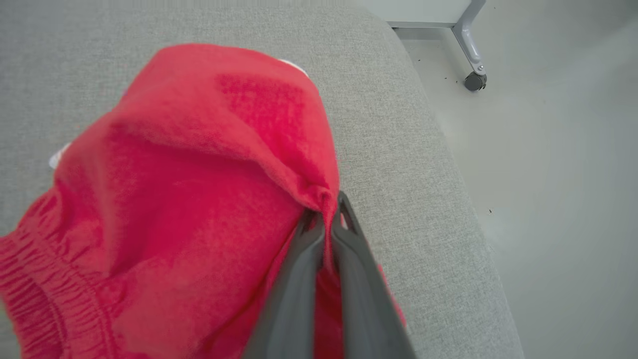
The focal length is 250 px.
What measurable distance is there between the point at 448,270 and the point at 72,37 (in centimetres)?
32.8

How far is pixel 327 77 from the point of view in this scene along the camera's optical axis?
0.217 metres

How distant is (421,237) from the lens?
182 millimetres

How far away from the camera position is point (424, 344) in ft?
0.506

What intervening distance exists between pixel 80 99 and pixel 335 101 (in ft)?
0.599

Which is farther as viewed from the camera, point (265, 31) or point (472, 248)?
point (265, 31)

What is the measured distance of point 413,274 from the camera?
170mm

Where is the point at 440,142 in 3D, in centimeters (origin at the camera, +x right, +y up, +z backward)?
(11.1, 3.2, -22.2)

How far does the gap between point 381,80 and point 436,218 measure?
0.443ft

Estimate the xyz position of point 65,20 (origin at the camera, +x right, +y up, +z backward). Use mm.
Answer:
(-196, 122, -178)

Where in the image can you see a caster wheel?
(472, 80)

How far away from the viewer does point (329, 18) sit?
24.7 cm

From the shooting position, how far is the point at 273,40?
0.217 metres

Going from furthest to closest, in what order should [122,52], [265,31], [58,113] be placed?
[265,31]
[122,52]
[58,113]

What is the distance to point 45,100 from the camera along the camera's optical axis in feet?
0.504

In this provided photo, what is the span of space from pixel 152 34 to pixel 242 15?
0.254 ft

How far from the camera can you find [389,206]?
0.614 feet

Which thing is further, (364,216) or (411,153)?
(411,153)
